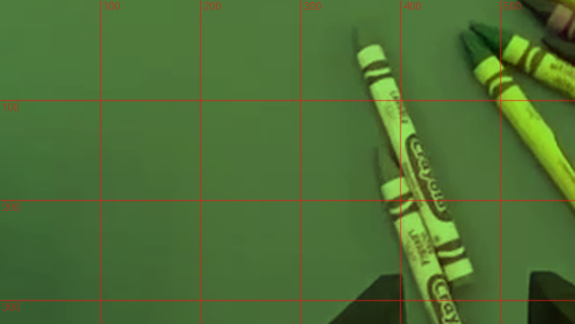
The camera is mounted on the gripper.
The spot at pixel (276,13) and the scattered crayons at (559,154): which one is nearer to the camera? the scattered crayons at (559,154)
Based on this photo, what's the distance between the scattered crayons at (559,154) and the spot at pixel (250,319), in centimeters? 10.5 cm
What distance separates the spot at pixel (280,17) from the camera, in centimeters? 20.5 cm
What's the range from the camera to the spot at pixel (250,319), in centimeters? 18.2 cm
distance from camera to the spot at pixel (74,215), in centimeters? 19.9 cm
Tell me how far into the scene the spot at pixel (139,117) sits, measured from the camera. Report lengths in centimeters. 20.4 cm
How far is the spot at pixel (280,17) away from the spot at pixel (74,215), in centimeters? 8.9 cm
